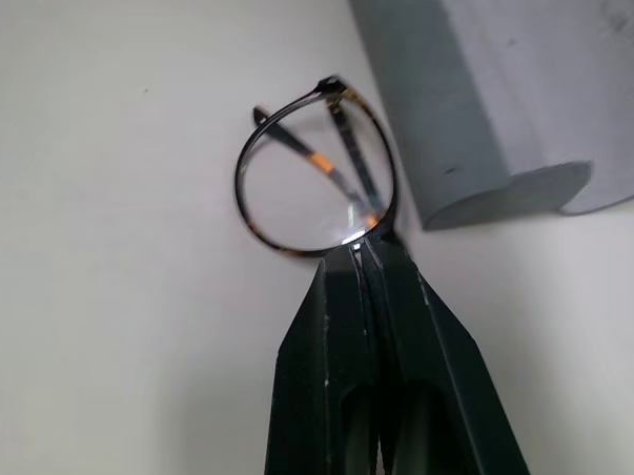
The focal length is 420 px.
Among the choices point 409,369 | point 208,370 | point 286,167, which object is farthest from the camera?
point 286,167

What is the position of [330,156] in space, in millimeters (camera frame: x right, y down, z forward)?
(5, -26, 135)

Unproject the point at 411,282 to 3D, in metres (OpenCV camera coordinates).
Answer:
(0.016, 0.008, 0.072)

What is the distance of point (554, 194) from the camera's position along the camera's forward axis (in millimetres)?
129

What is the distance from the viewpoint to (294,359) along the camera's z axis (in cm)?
6.2

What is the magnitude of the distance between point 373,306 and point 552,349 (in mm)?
87

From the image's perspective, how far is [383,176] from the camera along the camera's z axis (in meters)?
0.134

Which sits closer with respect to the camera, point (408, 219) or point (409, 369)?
point (409, 369)

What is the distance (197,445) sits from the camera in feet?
0.314

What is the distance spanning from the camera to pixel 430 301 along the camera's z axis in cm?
6.9

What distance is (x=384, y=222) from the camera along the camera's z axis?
4.94 inches

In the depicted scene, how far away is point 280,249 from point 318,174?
0.029 meters

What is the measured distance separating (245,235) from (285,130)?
0.039 meters

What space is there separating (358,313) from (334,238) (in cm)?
5.5

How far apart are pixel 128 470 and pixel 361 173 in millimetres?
101

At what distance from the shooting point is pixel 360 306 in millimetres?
70

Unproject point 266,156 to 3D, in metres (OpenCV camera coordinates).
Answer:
(-0.016, -0.026, 0.131)

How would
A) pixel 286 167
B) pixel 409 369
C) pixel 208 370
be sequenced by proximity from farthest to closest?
1. pixel 286 167
2. pixel 208 370
3. pixel 409 369

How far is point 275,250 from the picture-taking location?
119 millimetres

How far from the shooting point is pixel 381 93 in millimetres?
148

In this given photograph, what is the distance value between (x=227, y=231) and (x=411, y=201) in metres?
0.060

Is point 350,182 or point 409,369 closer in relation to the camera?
point 409,369

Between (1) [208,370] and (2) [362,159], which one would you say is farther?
(2) [362,159]
